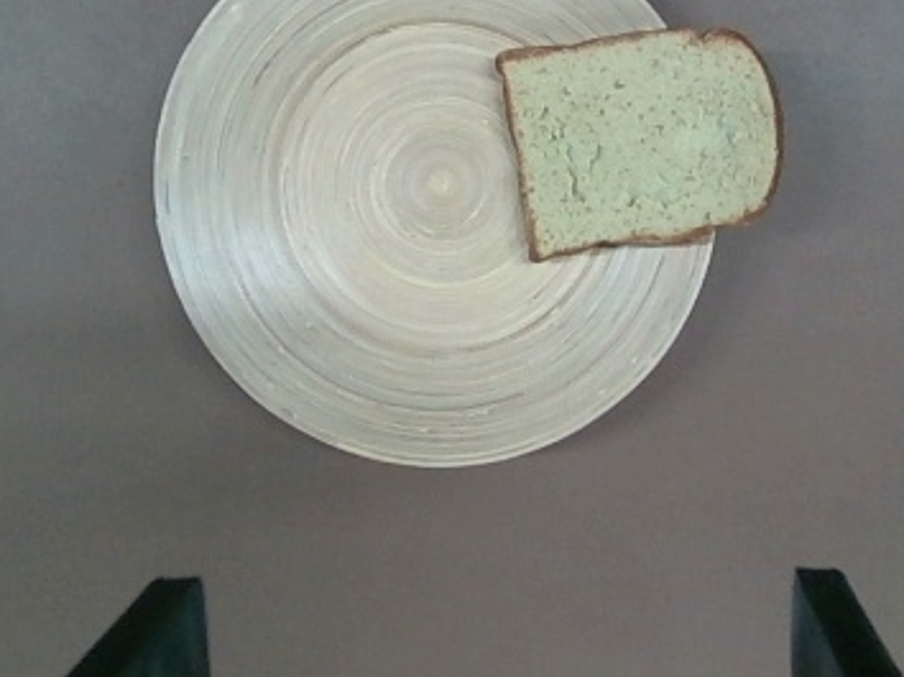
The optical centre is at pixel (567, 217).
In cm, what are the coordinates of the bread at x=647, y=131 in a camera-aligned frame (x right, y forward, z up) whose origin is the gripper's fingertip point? (5.2, 35.2, 10.7)
